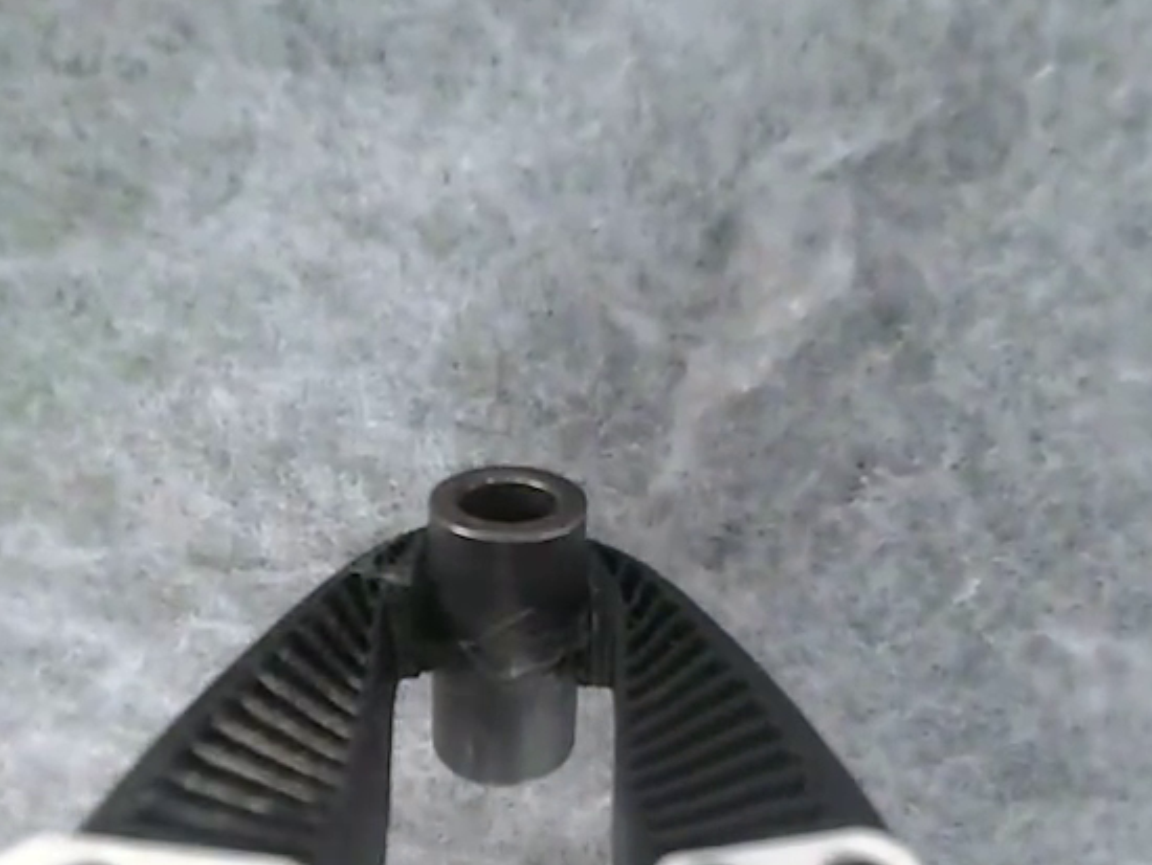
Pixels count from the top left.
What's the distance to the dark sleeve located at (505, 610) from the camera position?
Somewhere near 11 cm.

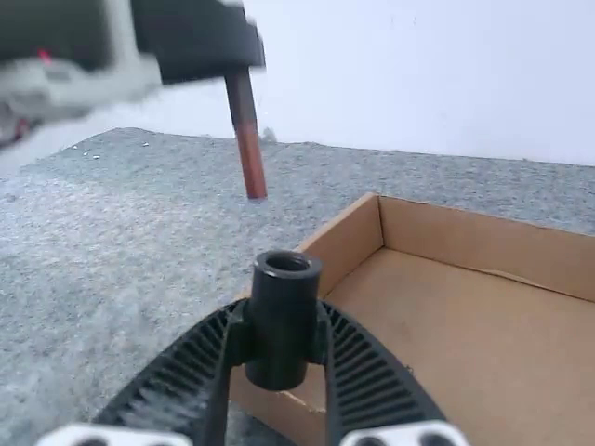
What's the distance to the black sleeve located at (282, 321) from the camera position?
Somewhere near 11 cm.

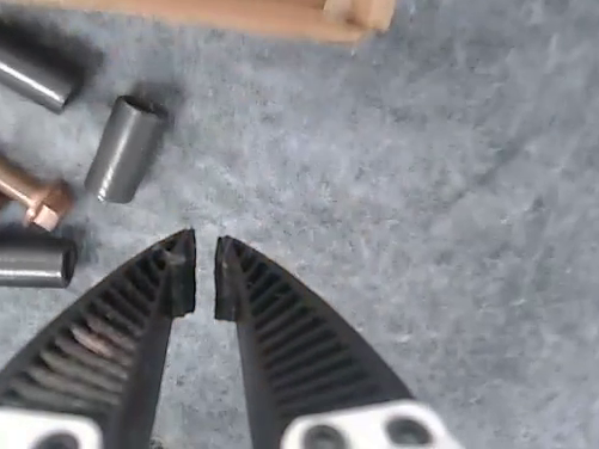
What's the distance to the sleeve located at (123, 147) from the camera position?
Somewhere near 17 cm.

